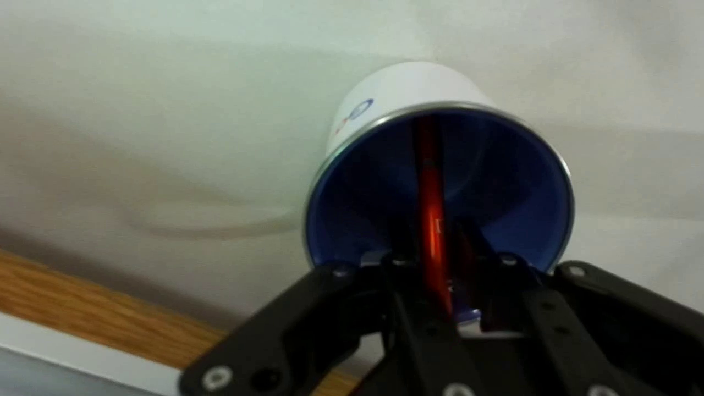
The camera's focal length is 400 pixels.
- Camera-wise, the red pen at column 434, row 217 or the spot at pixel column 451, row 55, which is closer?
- the red pen at column 434, row 217
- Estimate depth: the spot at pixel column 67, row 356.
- 14.3 cm
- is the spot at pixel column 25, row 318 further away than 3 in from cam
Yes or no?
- yes
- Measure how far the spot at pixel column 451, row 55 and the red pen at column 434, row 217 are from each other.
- 8.7 cm
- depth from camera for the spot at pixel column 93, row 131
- 21.0 cm
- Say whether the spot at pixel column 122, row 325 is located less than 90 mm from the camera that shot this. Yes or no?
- no
